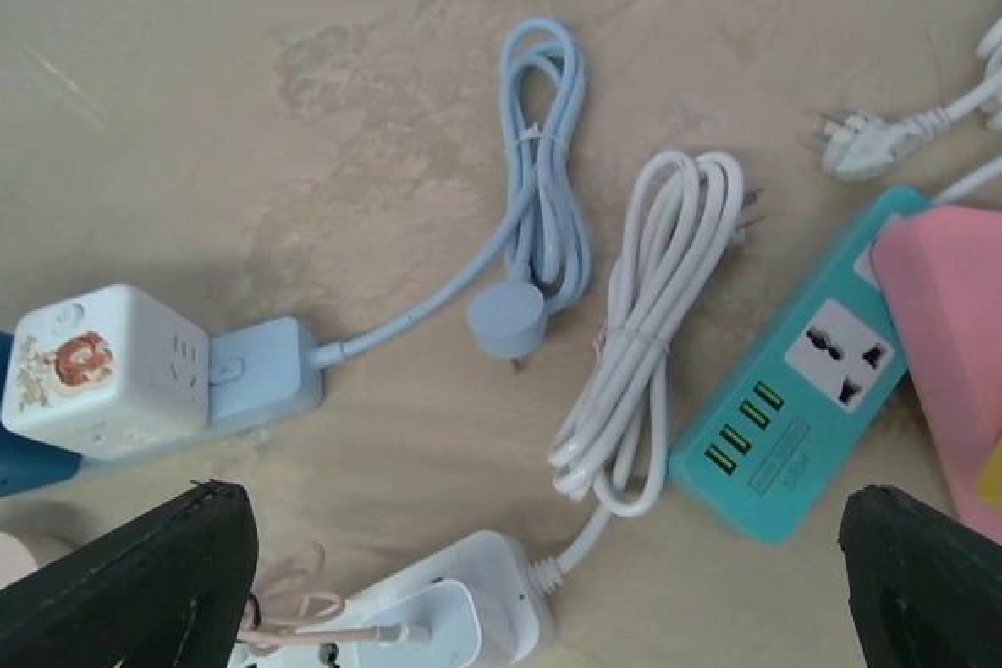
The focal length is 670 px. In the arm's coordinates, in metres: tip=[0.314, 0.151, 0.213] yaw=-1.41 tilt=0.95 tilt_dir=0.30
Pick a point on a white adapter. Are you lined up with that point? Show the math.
White adapter: pixel (413, 651)
Going straight down, the gripper lands at: (640, 600)
Error right in the image ≈ -0.068 m
Error up in the image ≈ -0.019 m
Image right, in the arm's axes = (cos(yaw), sin(yaw)) = (cos(-1.41), sin(-1.41)) = (0.160, -0.987)
Image up, in the arm's axes = (-sin(yaw), cos(yaw)) = (0.987, 0.160)
Move = error right × image right + error up × image up = -0.068 × (0.160, -0.987) + (-0.019) × (0.987, 0.160) = (-0.030, 0.064) m
New position = tip + move = (0.314, 0.151) + (-0.030, 0.064) = (0.284, 0.215) m
Distance to move = √((-0.030)² + 0.064²) = 0.071 m
Lined up (within 0.02 m)? 0.071 ≥ 0.02, so no
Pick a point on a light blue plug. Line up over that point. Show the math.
Light blue plug: pixel (508, 320)
Going straight down, the gripper lands at: (640, 600)
Error right in the image ≈ -0.050 m
Error up in the image ≈ 0.112 m
Image right, in the arm's axes = (cos(yaw), sin(yaw)) = (cos(-1.41), sin(-1.41)) = (0.160, -0.987)
Image up, in the arm's axes = (-sin(yaw), cos(yaw)) = (0.987, 0.160)
Move = error right × image right + error up × image up = -0.050 × (0.160, -0.987) + 0.112 × (0.987, 0.160) = (0.103, 0.067) m
New position = tip + move = (0.314, 0.151) + (0.103, 0.067) = (0.417, 0.218) m
Distance to move = √(0.103² + 0.067²) = 0.123 m
Lined up already (within 0.02 m)? 0.123 ≥ 0.02, so no
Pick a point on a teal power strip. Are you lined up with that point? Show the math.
Teal power strip: pixel (813, 384)
Going straight down, the gripper lands at: (640, 600)
Error right in the image ≈ 0.073 m
Error up in the image ≈ 0.074 m
Image right, in the arm's axes = (cos(yaw), sin(yaw)) = (cos(-1.41), sin(-1.41)) = (0.160, -0.987)
Image up, in the arm's axes = (-sin(yaw), cos(yaw)) = (0.987, 0.160)
Move = error right × image right + error up × image up = 0.073 × (0.160, -0.987) + 0.074 × (0.987, 0.160) = (0.085, -0.060) m
New position = tip + move = (0.314, 0.151) + (0.085, -0.060) = (0.399, 0.091) m
Distance to move = √(0.085² + (-0.060)²) = 0.104 m
Lined up (within 0.02 m)? 0.104 ≥ 0.02, so no
